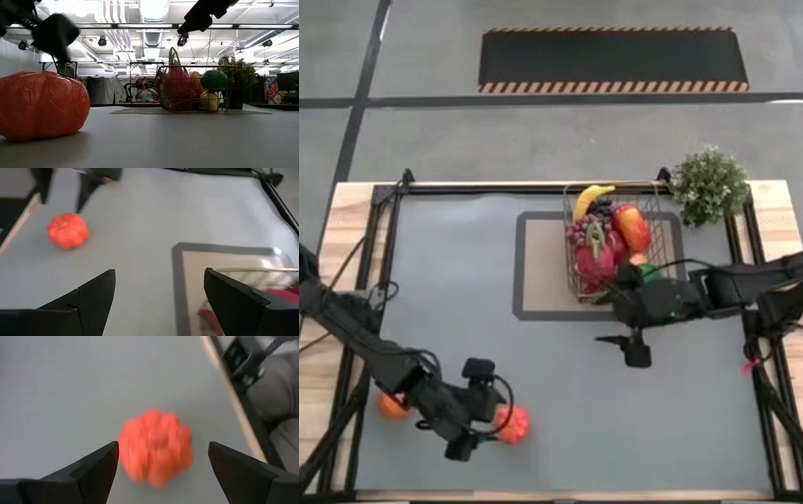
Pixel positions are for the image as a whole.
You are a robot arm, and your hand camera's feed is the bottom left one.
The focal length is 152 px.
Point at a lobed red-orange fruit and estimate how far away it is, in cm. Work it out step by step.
Pixel: (155, 452)
Edge pixels: (152, 411), (158, 486)
Size in pixels = √((158 − 152)² + (486 − 411)²) = 75 px
True size ≈ 7.1 cm
Distance from the camera = focal length × true size ÷ size in pixels = 152 × 7.1 ÷ 75 = 14.4 cm
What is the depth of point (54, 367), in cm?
23.4
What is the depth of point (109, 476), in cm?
8.7
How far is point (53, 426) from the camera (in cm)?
19.5
